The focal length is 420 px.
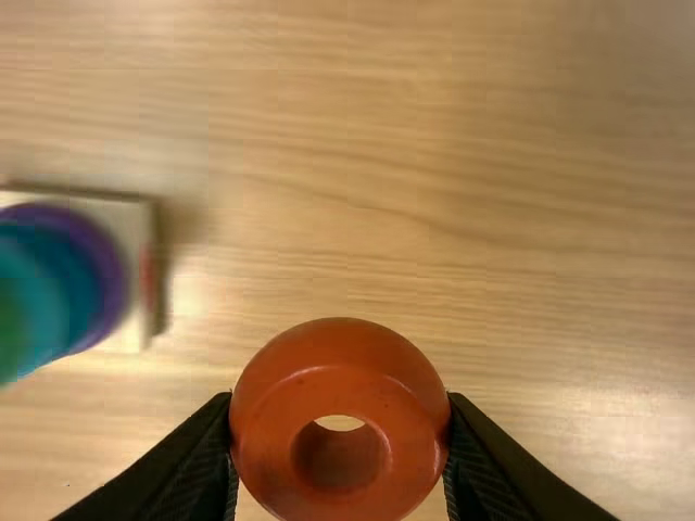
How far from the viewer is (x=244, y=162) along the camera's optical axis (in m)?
0.222

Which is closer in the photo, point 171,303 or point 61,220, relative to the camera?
point 61,220

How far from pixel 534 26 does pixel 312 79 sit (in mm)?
113

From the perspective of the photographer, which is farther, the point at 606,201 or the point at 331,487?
the point at 606,201

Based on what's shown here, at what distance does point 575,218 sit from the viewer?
232 millimetres

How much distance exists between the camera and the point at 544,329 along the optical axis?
0.820 feet

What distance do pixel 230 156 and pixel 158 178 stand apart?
0.135ft

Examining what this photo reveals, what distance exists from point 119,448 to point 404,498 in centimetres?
25.8

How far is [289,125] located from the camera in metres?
0.217

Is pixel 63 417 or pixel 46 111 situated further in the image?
pixel 63 417

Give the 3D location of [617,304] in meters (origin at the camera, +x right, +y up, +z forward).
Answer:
(0.163, -0.025, 0.246)

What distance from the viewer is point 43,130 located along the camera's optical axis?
0.216 metres

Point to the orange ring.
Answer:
[338,359]

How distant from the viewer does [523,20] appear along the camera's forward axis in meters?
0.204

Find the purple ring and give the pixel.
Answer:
[106,266]

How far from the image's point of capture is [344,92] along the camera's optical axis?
213mm

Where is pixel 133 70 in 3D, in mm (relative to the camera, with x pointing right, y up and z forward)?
(-104, 96, 209)

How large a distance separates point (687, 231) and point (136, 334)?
312 mm

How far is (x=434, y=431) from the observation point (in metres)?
0.077
